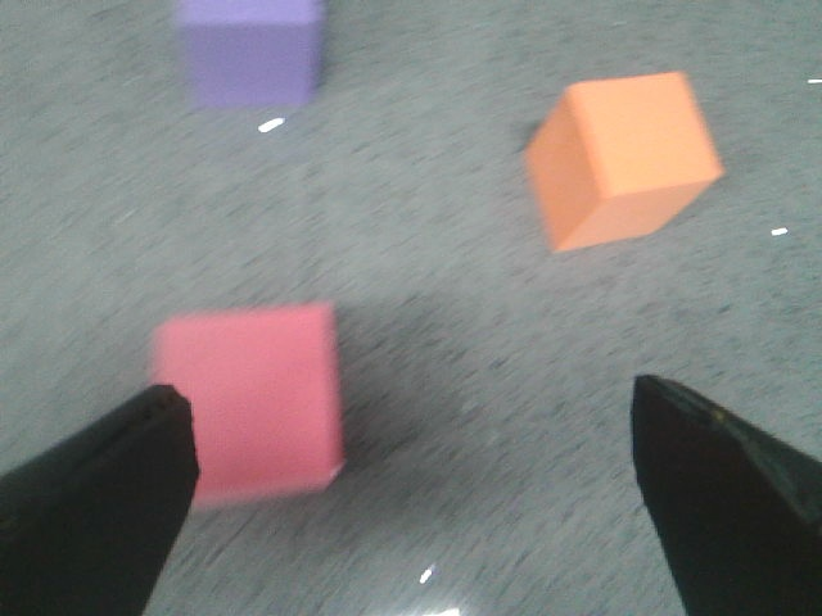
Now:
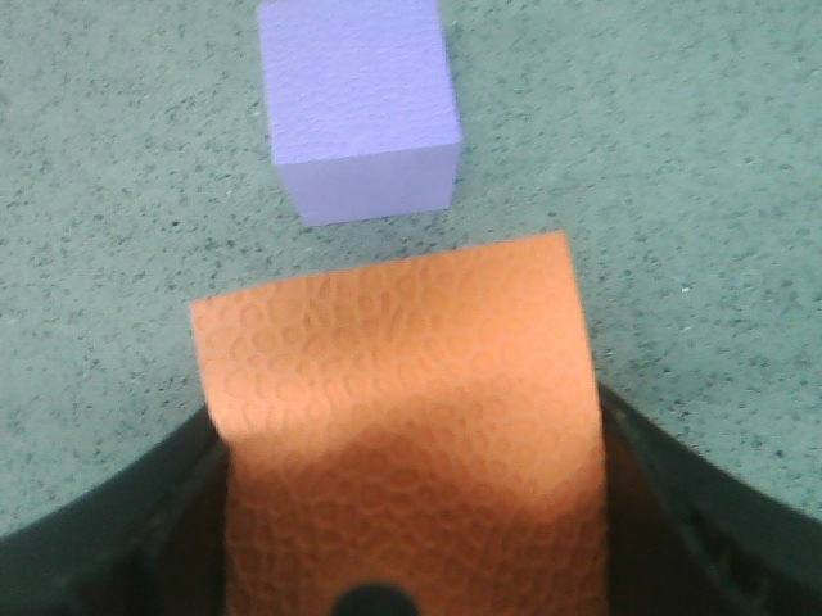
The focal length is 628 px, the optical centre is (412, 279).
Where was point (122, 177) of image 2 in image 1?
[35, 61]
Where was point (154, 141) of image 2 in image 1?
[64, 37]
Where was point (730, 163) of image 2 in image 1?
[507, 87]
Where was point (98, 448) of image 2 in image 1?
[3, 256]
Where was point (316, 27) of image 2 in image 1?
out of view
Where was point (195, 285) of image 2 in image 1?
[94, 141]
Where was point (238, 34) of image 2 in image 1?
out of view
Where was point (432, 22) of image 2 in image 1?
out of view
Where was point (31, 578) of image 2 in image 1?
on the gripper
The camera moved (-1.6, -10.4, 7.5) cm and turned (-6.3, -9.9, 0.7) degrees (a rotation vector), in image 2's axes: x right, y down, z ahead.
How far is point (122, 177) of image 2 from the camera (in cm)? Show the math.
Same point in image 1: (35, 61)
Lens distortion: small
Corrected for the turn = (35, 61) rotated by (6.3, 9.9, -0.7) degrees = (155, 6)
Shift in y = 6 - 177 = -171 px
Pixels from centre = 6 - 279 = -273 px
Depth = (focal length * move down - pixels from centre * move ahead) / shift = (628 * (-10.4) - (-273) * 7.5) / (-171) = (-6531.2 - (-2047.5)) / (-171) = -4483.7 / (-171) = 26.2 cm
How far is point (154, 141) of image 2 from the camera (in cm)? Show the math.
Same point in image 1: (64, 37)
Lens distortion: small
Corrected for the turn = (64, 37) rotated by (6.3, 9.9, -0.7) degrees = (179, -20)
Shift in y = -20 - 141 = -161 px
Pixels from centre = -20 - 279 = -299 px
Depth = (focal length * move down - pixels from centre * move ahead) / shift = (628 * (-10.4) - (-299) * 7.5) / (-161) = (-6531.2 - (-2242.5)) / (-161) = -4288.7 / (-161) = 26.6 cm
